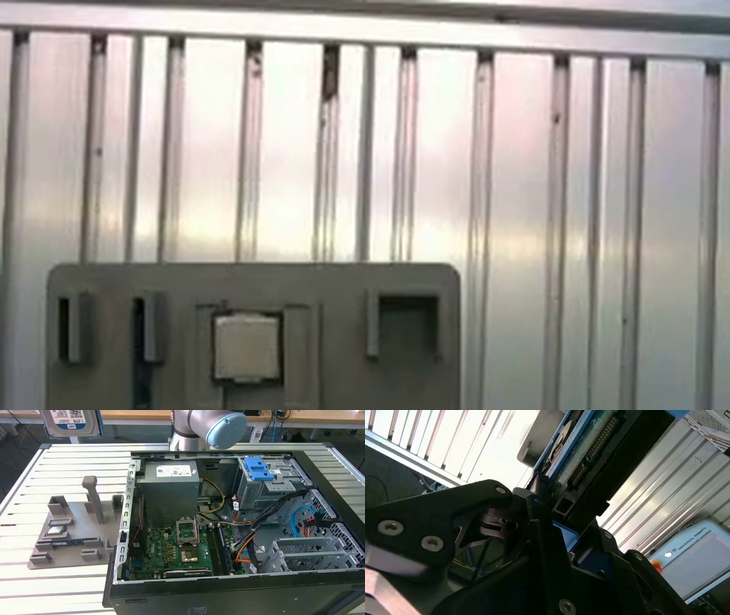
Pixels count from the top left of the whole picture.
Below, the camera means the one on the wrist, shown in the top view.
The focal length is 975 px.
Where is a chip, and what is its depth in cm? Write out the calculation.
Location: (249, 347)
Endpoints: (247, 312), (247, 384)
Size in pixels = 384 - 312 = 72 px
Physical size ≈ 3.5 cm
Distance = focal length * physical size / size in pixels = 975 * 3.5 / 72 = 47.4 cm
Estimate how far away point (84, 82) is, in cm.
49.8
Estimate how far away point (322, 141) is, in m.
0.502
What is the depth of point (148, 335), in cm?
46.3
